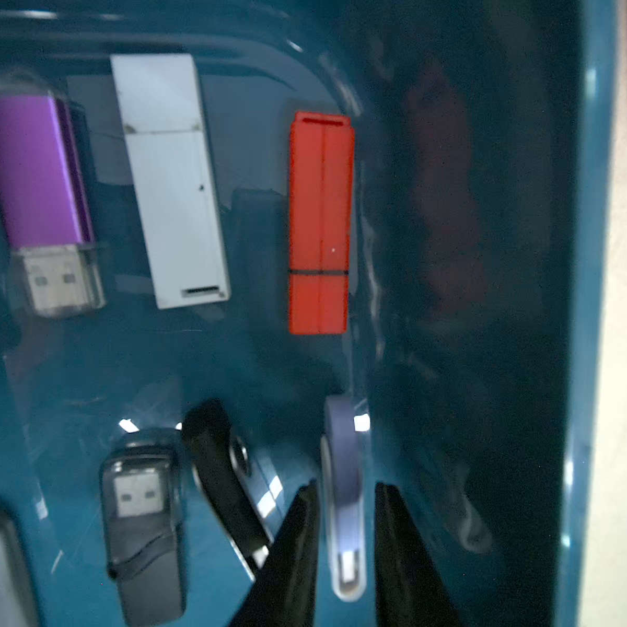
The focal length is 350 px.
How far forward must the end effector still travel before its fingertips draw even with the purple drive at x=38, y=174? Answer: 2.1cm
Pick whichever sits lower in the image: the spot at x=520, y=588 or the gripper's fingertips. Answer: the spot at x=520, y=588
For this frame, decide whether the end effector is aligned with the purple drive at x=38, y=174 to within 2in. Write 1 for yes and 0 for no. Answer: 0
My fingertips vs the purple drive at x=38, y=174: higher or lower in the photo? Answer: lower
